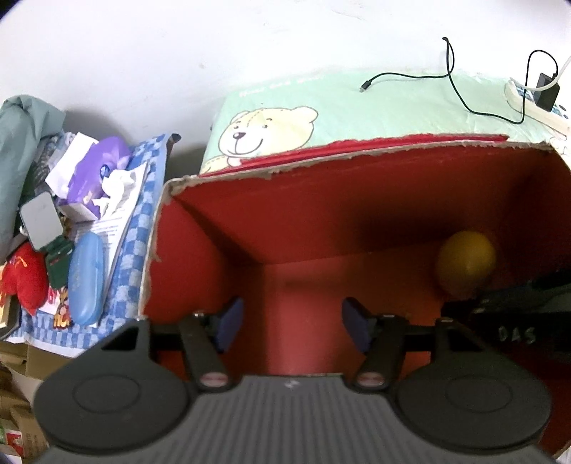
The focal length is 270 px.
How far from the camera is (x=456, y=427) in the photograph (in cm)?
3.7

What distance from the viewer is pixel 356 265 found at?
240mm

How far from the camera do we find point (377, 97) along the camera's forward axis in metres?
0.387

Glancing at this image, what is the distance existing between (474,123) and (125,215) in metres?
0.575

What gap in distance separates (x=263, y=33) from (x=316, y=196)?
399 mm

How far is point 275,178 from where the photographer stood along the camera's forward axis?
0.501 ft

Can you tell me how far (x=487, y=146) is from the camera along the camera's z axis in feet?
0.439

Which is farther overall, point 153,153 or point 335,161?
point 153,153

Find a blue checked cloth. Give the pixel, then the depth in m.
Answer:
(132,228), 0.333 m

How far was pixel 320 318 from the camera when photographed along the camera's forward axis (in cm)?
22.0

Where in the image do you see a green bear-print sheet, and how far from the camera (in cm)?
(339, 111), 37.7 cm

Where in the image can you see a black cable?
(453, 68)

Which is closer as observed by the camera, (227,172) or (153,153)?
(227,172)

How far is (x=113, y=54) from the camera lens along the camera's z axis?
0.340 meters

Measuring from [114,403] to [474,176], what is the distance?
0.742ft

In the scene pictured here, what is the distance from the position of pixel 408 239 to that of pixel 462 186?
3.03 inches

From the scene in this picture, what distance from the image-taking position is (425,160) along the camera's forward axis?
0.481ft

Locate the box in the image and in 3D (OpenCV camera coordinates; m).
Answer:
(357, 186), at (0.041, -0.032, 0.165)

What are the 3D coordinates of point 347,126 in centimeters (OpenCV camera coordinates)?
(7.6, -15.9, 35.4)

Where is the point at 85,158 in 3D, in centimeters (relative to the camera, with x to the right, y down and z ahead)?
(-37.2, -13.9, 34.7)

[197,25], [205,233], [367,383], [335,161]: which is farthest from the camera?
[197,25]
